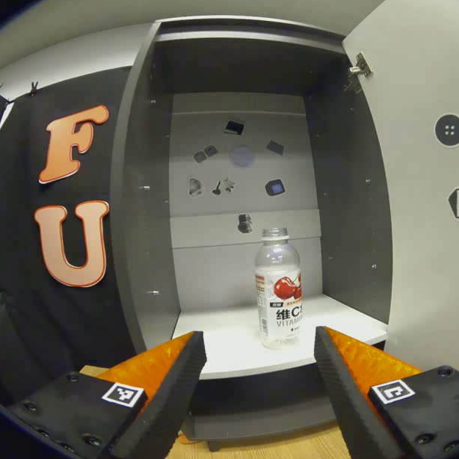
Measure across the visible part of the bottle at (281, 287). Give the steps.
Actual size ≈ 6.0 cm
Endpoints: (256, 289), (301, 286)
Apparent size = √((301 - 256)² + (289 - 286)²) = 45 px
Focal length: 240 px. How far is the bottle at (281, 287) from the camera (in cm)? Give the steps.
Depth = focal length · actual size / apparent size = 240 · 6.0 / 45 = 32.0 cm
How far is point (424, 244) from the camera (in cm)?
24.1
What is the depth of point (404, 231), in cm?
28.0
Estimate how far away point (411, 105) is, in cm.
23.1
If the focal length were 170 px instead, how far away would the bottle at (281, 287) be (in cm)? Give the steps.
Depth = focal length · actual size / apparent size = 170 · 6.0 / 45 = 22.7 cm
